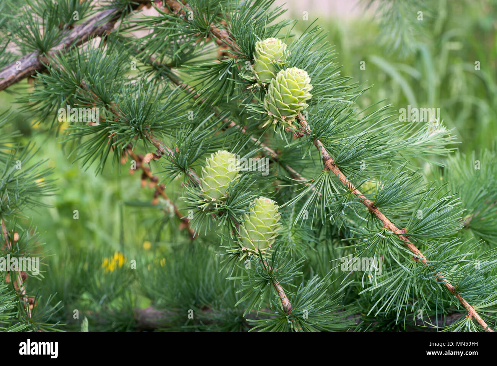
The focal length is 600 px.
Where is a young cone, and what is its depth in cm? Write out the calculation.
Pixel: (288, 95)
Edges: (274, 122), (301, 69)
Size in pixels = √((301 - 274)² + (122 - 69)²) = 59 px
Real size ≈ 2.9 cm
Distance from the camera = focal length × real size / size in pixels = 600 × 2.9 / 59 = 29.5 cm
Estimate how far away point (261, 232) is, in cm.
30.1
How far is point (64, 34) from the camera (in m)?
0.366
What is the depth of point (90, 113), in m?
0.334
